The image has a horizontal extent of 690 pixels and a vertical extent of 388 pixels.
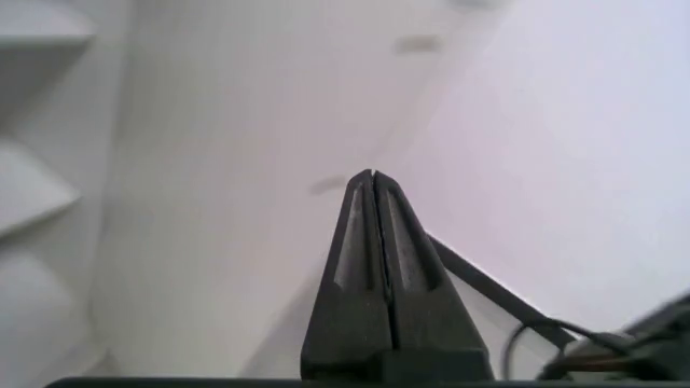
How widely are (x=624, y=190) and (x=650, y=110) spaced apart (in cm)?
10.7

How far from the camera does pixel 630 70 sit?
43.7 cm

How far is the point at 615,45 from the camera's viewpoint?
434 millimetres

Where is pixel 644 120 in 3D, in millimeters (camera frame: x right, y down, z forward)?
(394, -102, 449)

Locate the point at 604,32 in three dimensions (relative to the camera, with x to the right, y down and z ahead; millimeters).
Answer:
(331, -209, 434)

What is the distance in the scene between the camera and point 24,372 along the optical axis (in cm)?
32.7

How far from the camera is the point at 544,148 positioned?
49.1 centimetres

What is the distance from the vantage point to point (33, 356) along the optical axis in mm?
327

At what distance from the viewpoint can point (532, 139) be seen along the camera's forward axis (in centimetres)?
48.9

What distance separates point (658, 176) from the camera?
0.466 m

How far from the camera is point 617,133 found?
1.474 feet

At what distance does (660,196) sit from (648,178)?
1.35 inches

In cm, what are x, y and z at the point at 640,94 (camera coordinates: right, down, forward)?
(38.5, -13.4, 44.3)

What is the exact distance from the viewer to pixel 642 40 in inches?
17.19
